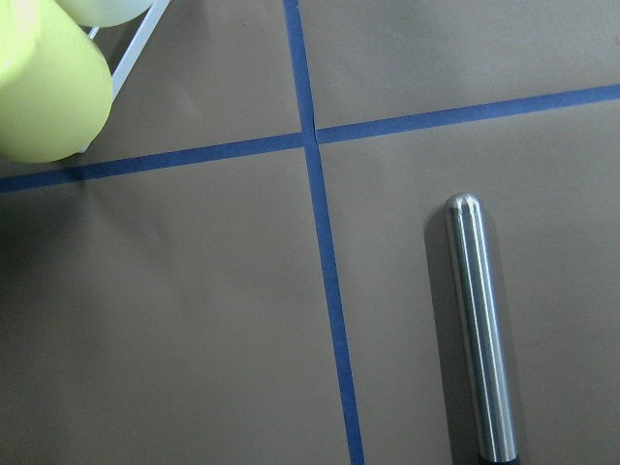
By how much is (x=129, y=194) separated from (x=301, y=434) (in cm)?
20.3

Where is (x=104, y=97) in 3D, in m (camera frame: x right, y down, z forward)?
(-0.101, -0.067, 0.219)

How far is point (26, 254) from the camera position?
30.9cm

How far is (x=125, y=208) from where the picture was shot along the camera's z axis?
30.5 centimetres

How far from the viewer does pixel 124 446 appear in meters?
0.32

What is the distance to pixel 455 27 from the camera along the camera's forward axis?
0.29 m

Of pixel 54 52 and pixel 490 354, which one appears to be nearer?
pixel 54 52

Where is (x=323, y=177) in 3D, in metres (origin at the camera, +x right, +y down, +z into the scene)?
(0.008, -0.038, 0.301)

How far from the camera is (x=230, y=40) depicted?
295 mm

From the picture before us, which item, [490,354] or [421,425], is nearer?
[490,354]

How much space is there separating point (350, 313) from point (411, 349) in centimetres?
4.8

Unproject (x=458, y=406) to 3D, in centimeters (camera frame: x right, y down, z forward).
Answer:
(10.2, 11.8, 31.0)

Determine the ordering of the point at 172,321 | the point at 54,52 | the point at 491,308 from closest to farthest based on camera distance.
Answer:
1. the point at 54,52
2. the point at 491,308
3. the point at 172,321

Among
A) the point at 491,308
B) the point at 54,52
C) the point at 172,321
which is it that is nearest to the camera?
the point at 54,52

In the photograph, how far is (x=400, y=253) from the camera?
0.30m

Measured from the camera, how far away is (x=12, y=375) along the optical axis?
0.32m

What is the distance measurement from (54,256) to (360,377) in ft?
0.74

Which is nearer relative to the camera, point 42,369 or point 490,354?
point 490,354

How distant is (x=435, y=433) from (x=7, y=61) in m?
0.32

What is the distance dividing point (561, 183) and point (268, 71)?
0.679 feet

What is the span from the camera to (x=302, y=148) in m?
0.30

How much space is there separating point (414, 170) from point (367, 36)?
0.09 metres

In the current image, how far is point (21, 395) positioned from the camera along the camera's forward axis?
0.32 meters
